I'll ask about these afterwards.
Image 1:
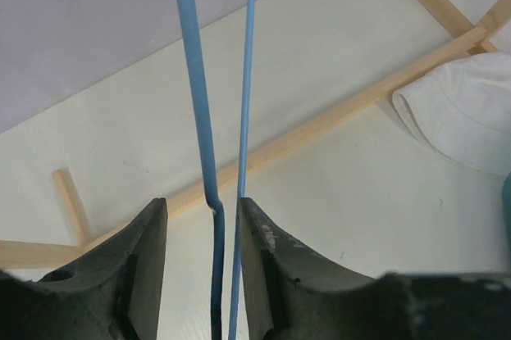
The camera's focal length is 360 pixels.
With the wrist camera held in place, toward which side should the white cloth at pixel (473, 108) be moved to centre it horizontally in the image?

Left.

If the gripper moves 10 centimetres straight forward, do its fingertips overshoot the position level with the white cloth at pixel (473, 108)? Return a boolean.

False

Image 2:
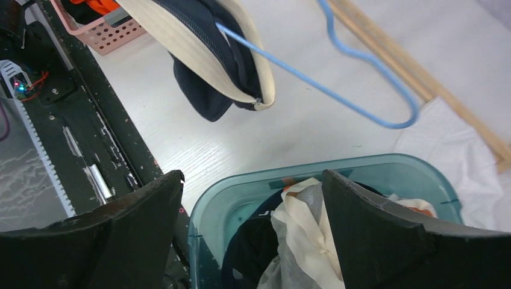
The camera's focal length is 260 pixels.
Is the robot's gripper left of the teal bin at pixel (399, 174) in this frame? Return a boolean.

True

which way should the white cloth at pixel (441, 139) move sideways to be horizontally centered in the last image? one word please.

Left.

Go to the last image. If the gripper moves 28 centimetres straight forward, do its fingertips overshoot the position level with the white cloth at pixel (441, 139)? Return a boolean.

True

